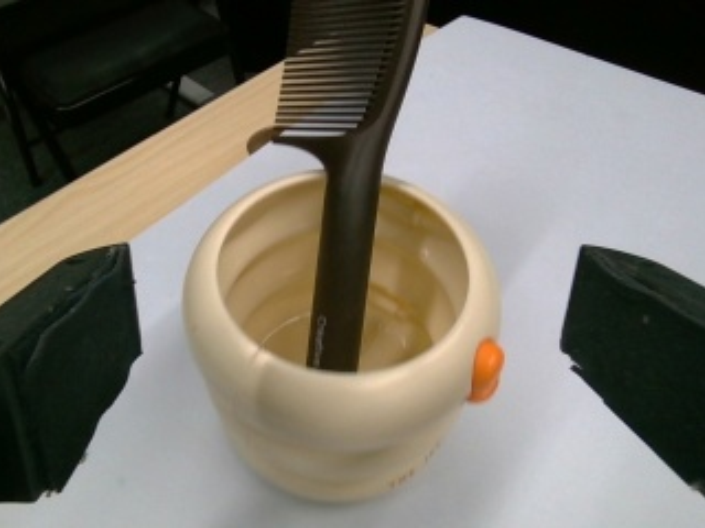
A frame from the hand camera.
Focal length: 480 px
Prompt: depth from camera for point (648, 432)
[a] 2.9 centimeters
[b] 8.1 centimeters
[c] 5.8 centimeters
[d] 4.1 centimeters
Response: [b]

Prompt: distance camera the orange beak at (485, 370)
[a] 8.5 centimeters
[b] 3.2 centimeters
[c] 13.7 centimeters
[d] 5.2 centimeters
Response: [c]

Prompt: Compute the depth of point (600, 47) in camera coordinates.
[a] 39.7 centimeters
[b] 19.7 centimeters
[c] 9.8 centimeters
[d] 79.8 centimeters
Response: [d]

